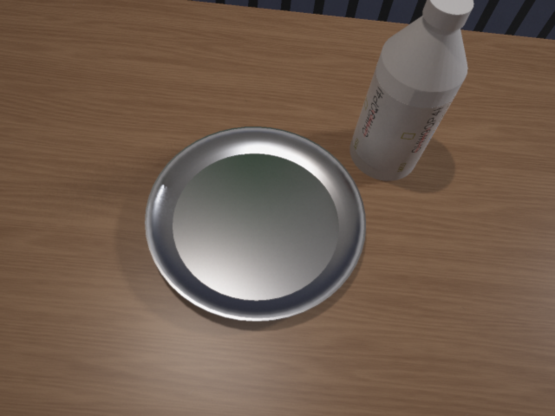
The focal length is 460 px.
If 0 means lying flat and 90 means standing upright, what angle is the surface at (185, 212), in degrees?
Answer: roughly 0°
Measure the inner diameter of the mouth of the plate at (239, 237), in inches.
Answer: roughly 7.3 inches
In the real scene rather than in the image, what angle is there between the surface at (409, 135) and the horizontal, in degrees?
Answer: roughly 90°
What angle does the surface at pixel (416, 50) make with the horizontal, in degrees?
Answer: roughly 59°
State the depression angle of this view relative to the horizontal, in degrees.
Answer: roughly 60°
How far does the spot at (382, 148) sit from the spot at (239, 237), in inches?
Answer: roughly 5.8 inches
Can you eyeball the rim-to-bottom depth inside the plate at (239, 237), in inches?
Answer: roughly 0.6 inches
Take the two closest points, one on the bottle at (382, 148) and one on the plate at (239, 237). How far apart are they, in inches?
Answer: roughly 0.8 inches
